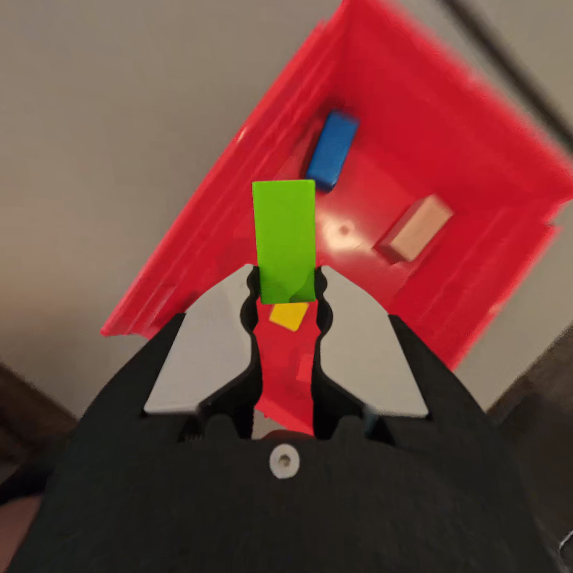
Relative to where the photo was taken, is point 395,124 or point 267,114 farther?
point 395,124

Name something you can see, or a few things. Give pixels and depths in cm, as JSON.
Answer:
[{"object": "blue block", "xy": [333, 149], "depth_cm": 23.0}, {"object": "red bin", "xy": [441, 119], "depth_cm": 19.4}, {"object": "tan block", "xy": [415, 228], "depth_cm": 24.0}, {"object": "bright green block", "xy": [284, 235], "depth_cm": 12.1}, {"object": "yellow block", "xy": [288, 315], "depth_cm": 24.1}]

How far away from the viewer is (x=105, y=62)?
0.792 ft

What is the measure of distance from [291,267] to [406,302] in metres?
0.182

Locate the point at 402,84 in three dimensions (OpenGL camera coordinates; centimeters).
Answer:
(8.8, 15.2, -19.0)

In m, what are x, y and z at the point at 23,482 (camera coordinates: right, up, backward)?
(-0.281, -0.212, -0.269)

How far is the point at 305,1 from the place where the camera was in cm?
24.8

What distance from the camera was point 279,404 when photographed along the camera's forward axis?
0.235 meters

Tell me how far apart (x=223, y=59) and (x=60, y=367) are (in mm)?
356

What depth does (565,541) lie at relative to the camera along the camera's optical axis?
0.747 m

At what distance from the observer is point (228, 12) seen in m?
0.244

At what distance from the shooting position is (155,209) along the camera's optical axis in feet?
0.841

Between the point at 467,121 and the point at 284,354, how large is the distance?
25.6 centimetres

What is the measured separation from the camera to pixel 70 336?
10.36 inches

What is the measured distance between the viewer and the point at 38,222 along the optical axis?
25.0 cm

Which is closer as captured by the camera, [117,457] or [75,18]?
[117,457]

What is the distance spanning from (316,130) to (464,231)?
0.181 m

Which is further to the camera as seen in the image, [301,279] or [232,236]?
[232,236]
